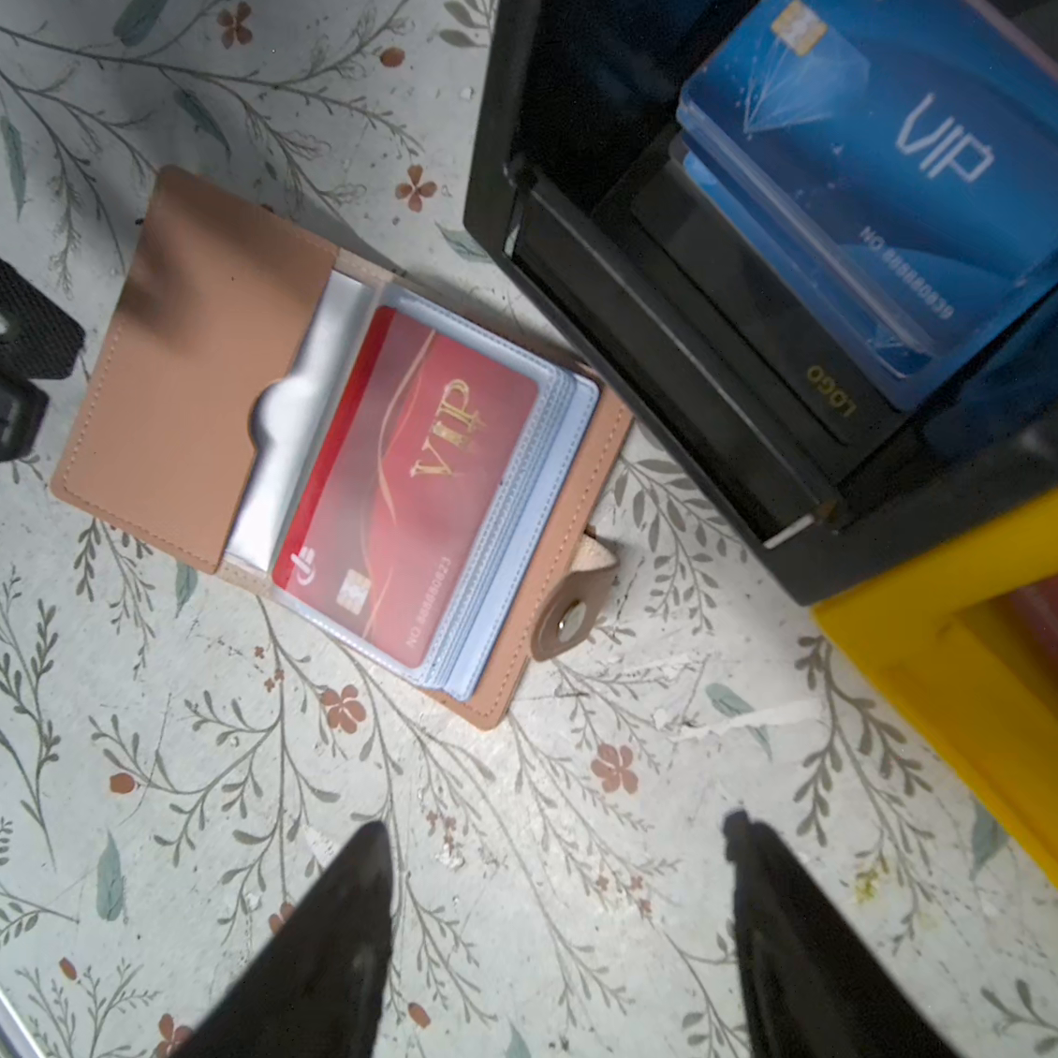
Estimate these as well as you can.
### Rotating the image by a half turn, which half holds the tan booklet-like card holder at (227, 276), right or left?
right

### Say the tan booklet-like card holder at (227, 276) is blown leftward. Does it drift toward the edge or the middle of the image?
the edge

